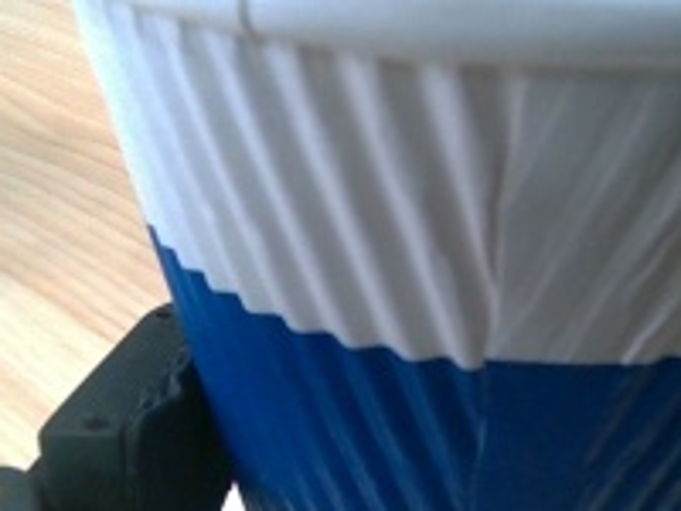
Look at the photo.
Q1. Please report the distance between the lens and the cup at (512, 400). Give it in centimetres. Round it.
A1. Depth: 5 centimetres.

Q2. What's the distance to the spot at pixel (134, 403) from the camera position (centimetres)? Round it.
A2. The camera is 7 centimetres from the spot at pixel (134, 403).

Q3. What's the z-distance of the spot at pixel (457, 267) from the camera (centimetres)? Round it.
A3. 5 centimetres from the camera.

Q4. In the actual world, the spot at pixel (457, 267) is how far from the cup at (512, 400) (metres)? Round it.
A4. roughly 0.01 metres

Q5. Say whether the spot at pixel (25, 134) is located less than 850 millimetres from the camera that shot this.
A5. yep

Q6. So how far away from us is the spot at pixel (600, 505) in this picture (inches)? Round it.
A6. The spot at pixel (600, 505) sits about 2 inches away.

